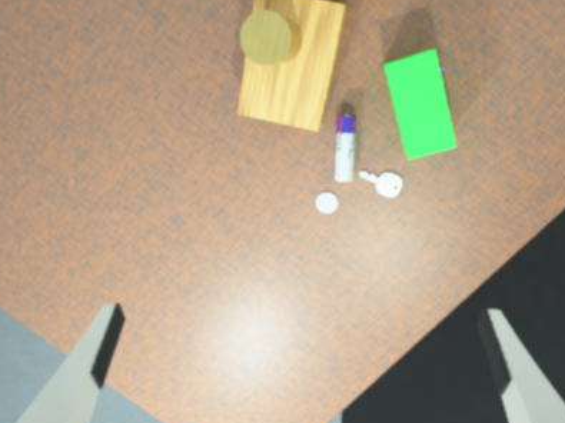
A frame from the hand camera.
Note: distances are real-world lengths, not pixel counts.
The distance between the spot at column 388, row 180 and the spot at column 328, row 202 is 7 cm.
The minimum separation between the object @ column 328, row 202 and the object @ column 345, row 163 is 2 cm.
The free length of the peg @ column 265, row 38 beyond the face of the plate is 7 cm.
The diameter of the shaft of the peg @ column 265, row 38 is 4 cm.
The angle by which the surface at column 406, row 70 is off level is 0 deg.
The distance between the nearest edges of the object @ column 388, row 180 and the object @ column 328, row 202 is 3 cm.
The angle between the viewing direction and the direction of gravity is 20 deg.
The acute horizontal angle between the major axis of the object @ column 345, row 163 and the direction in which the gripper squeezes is 90 deg.
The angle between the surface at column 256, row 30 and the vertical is 90 deg.
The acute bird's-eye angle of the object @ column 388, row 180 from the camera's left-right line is 21 deg.
